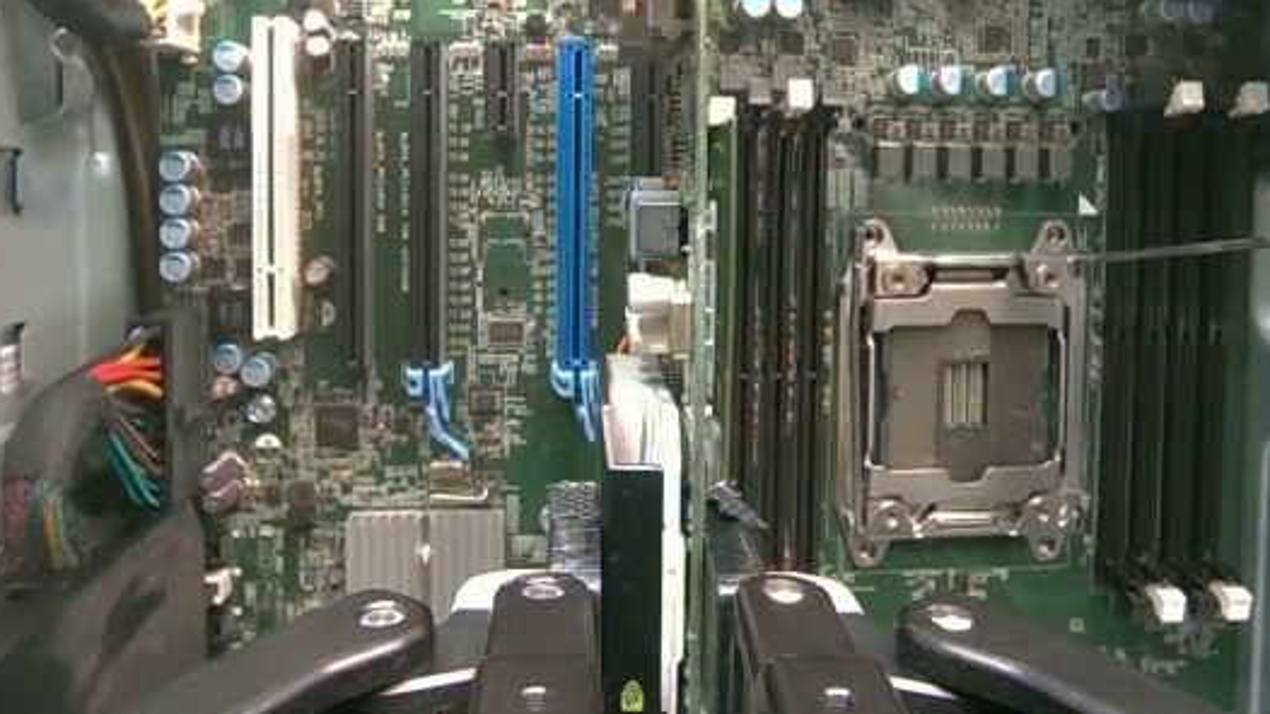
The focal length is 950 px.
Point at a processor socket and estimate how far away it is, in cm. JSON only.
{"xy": [959, 353], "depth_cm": 28.0}
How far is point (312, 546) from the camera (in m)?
0.269
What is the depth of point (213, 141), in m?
0.263
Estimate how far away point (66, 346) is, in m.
0.227
